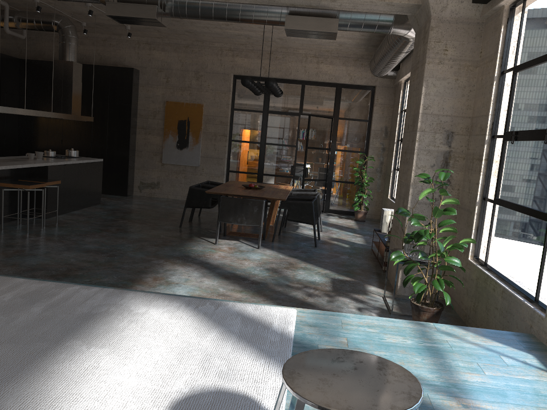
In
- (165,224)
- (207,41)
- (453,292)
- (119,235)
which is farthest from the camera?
(207,41)

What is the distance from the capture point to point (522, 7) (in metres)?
4.63

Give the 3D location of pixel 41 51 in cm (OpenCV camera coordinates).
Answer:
(-562, -373, 1234)

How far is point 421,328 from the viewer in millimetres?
3516

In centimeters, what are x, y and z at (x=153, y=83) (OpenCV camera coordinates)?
(-289, -292, 1219)

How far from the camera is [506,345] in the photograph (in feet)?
10.9

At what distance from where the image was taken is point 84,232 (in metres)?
7.75

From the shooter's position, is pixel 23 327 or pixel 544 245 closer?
pixel 23 327

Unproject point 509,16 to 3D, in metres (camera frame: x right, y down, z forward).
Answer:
(2.28, -1.82, 4.88)

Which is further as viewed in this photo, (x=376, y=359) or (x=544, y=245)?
(x=544, y=245)

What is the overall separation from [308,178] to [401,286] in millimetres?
6293

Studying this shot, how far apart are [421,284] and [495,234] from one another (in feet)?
2.75

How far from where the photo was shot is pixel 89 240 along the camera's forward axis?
7256 mm

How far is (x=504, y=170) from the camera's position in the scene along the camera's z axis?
4.65 m

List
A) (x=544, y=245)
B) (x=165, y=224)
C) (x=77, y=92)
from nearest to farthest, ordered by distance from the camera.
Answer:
(x=544, y=245) → (x=165, y=224) → (x=77, y=92)

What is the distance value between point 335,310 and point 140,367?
9.53 feet

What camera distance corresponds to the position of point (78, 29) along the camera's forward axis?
39.1ft

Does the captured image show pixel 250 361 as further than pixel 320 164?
No

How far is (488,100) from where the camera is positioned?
16.7 feet

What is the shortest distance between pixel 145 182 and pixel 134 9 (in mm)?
6492

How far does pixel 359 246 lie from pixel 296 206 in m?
1.35

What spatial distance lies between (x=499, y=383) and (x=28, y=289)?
3.12 metres

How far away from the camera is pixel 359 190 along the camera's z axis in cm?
1157
